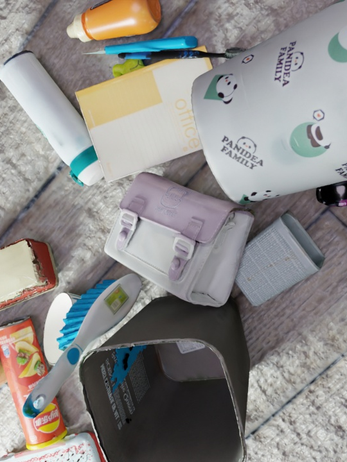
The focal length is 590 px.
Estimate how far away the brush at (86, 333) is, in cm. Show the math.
Edges: (139, 276), (22, 411)
Physical span across the view ≈ 24.7 cm
Span in pixels = √((139 − 22)² + (411 − 276)²) = 179 px
Distance from the camera = focal length × physical span ÷ span in pixels = 590 × 24.7 ÷ 179 = 81.4 cm
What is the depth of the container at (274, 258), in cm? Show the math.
Edges: (239, 289), (309, 235)
Physical span across the view ≈ 12.6 cm
Span in pixels = √((309 − 239)² + (289 − 235)²) = 88 px
Distance from the camera = focal length × physical span ÷ span in pixels = 590 × 12.6 ÷ 88 = 84.5 cm
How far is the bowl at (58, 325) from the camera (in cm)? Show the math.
Edges: (71, 293), (49, 364)
Physical span across the view ≈ 12.1 cm
Span in pixels = √((71 − 49)² + (364 − 293)²) = 74 px
Distance from the camera = focal length × physical span ÷ span in pixels = 590 × 12.1 ÷ 74 = 96.5 cm
